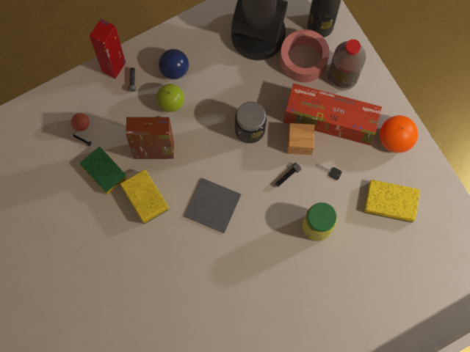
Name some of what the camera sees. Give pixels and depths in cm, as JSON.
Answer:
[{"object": "box", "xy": [150, 137], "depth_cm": 180.0}, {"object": "sponge", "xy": [144, 196], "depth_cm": 189.0}]

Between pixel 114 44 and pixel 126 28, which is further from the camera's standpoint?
pixel 126 28

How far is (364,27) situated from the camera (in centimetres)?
305.1

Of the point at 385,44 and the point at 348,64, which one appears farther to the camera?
the point at 385,44

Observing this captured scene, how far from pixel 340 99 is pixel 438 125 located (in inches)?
44.95

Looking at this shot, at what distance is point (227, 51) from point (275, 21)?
0.571 ft

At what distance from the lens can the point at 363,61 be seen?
1882mm

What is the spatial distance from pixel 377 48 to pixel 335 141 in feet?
3.784

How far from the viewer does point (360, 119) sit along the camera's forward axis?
1.897 m

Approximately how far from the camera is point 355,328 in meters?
1.857

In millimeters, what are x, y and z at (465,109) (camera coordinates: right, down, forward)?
(755, -218, 2977)

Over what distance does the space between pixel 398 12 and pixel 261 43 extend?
1.224m

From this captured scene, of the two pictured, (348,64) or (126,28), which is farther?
(126,28)

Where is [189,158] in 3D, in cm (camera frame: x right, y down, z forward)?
(-9.9, -3.9, 194.9)

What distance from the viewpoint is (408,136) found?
1893 mm

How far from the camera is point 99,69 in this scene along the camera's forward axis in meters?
2.000

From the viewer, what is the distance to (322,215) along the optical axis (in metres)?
1.816

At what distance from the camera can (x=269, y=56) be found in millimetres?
1997
